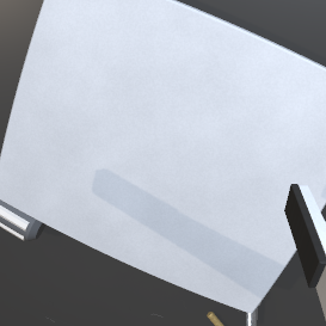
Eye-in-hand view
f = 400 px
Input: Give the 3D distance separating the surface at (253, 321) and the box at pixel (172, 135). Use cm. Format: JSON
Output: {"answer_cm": 11.7}
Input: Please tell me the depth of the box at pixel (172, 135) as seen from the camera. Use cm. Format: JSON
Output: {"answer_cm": 14.7}
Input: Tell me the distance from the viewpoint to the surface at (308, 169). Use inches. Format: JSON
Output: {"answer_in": 5.6}
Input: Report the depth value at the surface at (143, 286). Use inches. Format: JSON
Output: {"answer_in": 8.2}
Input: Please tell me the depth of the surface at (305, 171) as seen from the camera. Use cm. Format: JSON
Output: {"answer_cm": 14.2}
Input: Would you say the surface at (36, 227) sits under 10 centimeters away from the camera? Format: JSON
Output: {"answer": false}
